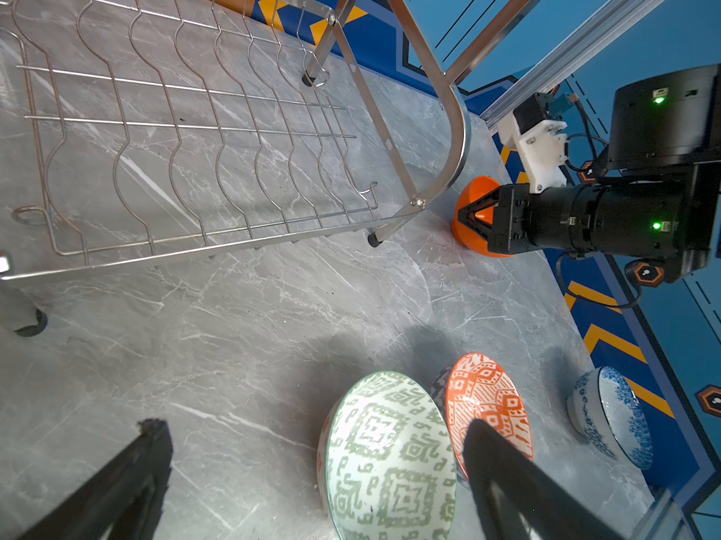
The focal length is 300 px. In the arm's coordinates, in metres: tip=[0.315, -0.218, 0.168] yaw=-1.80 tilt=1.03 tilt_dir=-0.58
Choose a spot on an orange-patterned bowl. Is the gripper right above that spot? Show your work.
Orange-patterned bowl: at (473, 390)
Spot straight below the gripper: (208, 435)
Error right in the image ≈ 0.264 m
Error up in the image ≈ 0.036 m
Image right, in the arm's axes = (cos(yaw), sin(yaw)) = (cos(-1.80), sin(-1.80)) = (-0.227, -0.974)
Image up, in the arm's axes = (-sin(yaw), cos(yaw)) = (0.974, -0.227)
Move = error right × image right + error up × image up = 0.264 × (-0.227, -0.974) + 0.036 × (0.974, -0.227) = (-0.025, -0.265) m
Target = tip + move = (0.315, -0.218) + (-0.025, -0.265) = (0.290, -0.483) m
Distance to move = √((-0.025)² + (-0.265)²) = 0.266 m
Lined up (within 0.02 m)? 0.266 ≥ 0.02, so no
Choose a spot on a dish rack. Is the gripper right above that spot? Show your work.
Dish rack: at (206, 139)
Spot straight below the gripper: (208, 435)
Error right in the image ≈ -0.040 m
Error up in the image ≈ 0.243 m
Image right, in the arm's axes = (cos(yaw), sin(yaw)) = (cos(-1.80), sin(-1.80)) = (-0.227, -0.974)
Image up, in the arm's axes = (-sin(yaw), cos(yaw)) = (0.974, -0.227)
Move = error right × image right + error up × image up = -0.040 × (-0.227, -0.974) + 0.243 × (0.974, -0.227) = (0.246, -0.016) m
Target = tip + move = (0.315, -0.218) + (0.246, -0.016) = (0.561, -0.234) m
Distance to move = √(0.246² + (-0.016)²) = 0.247 m
Lined up (within 0.02 m)? 0.247 ≥ 0.02, so no
